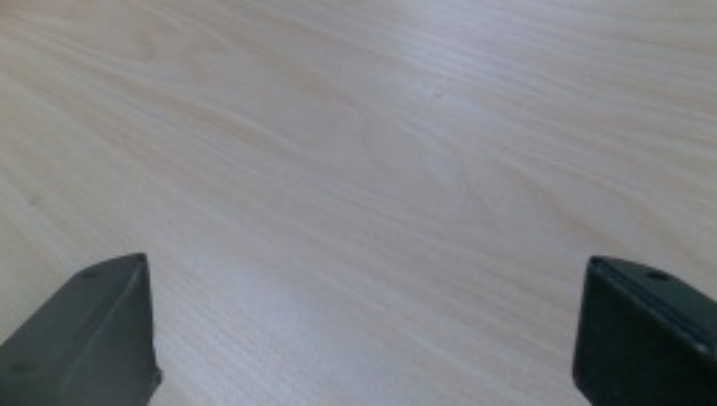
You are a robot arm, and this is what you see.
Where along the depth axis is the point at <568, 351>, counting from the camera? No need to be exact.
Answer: Somewhere near 160 millimeters.
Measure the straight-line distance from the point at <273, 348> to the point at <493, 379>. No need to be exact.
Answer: The distance is about 61 millimeters.
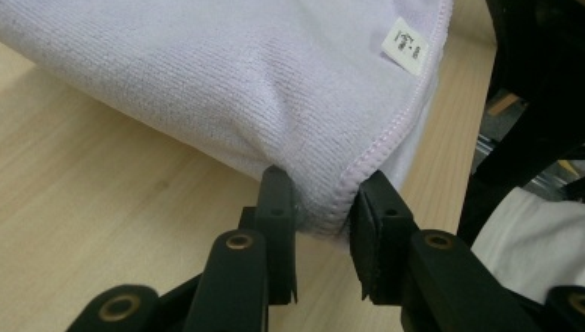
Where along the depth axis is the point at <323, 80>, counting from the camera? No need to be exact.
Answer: Somewhere near 106 millimeters.
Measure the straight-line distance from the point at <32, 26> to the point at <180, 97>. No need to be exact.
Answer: The distance is about 51 millimeters.
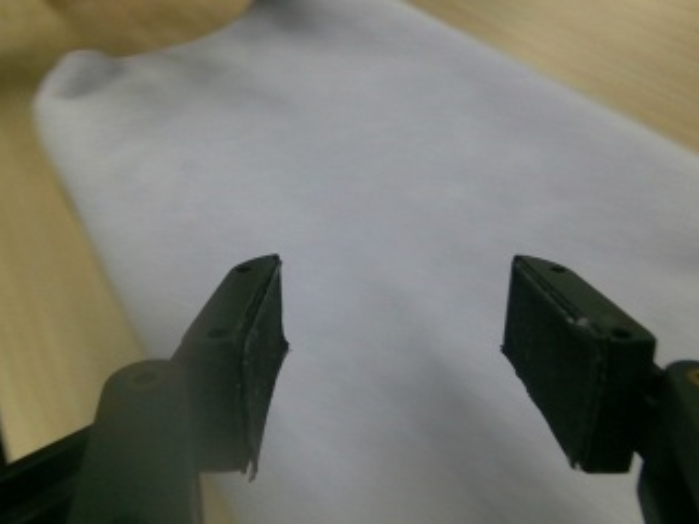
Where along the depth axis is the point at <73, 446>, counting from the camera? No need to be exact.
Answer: Somewhere near 62 millimeters.
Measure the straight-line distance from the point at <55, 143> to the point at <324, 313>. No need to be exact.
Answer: The distance is about 189 millimeters.
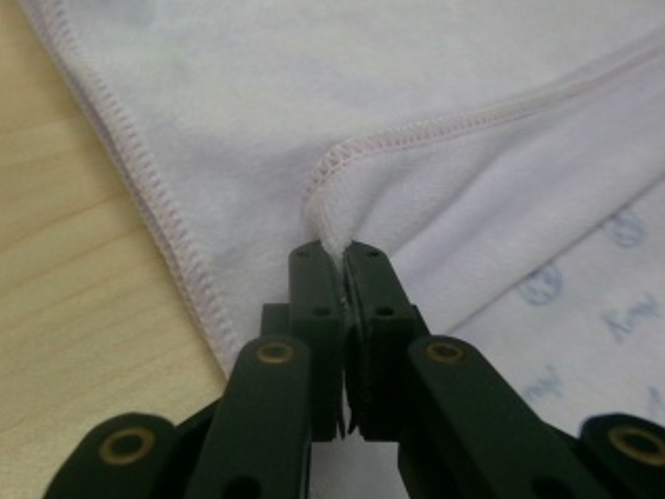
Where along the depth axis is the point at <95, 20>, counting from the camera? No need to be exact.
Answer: Somewhere near 128 millimeters.
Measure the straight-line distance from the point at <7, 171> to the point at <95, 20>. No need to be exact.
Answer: The distance is about 52 millimeters.
